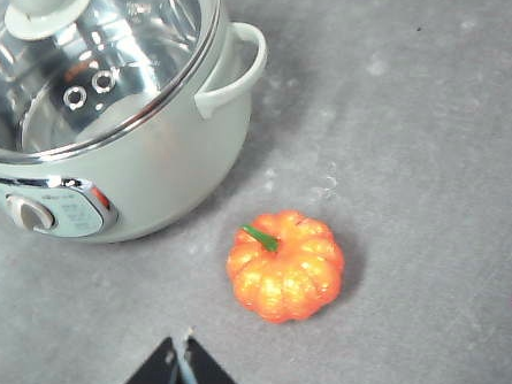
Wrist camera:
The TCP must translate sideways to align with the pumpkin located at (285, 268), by 75 millimeters right.
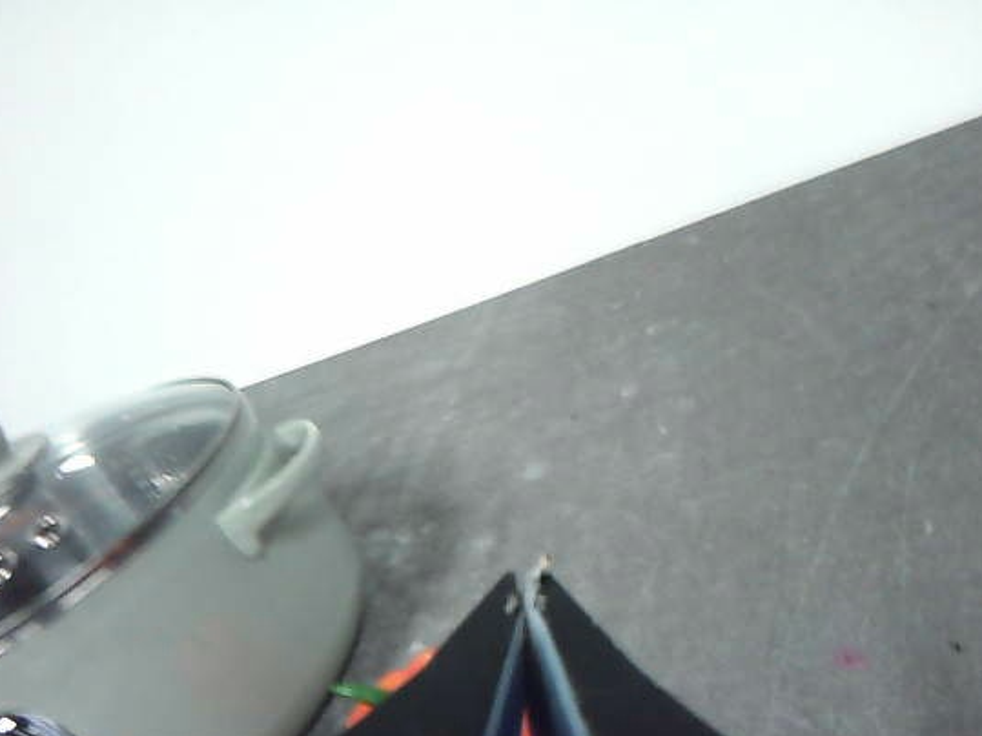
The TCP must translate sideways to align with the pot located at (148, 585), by 148 millimeters left.
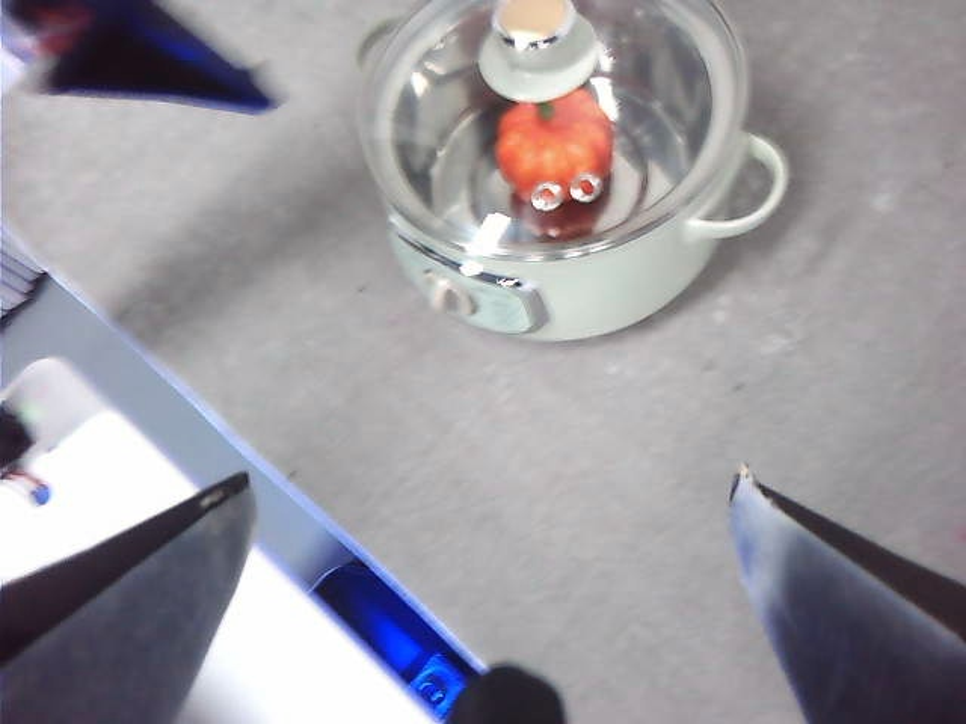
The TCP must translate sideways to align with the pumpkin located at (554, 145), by 40 millimeters right.
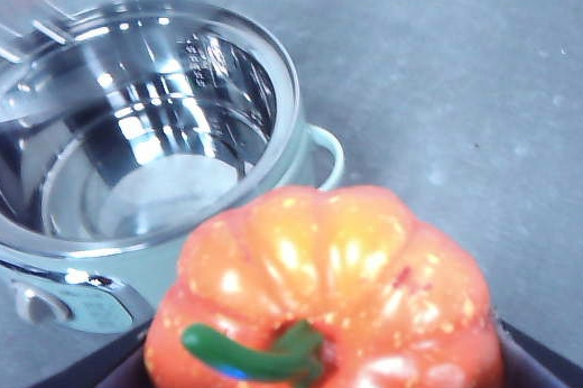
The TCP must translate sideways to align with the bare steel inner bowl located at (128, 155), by 180 millimeters left.
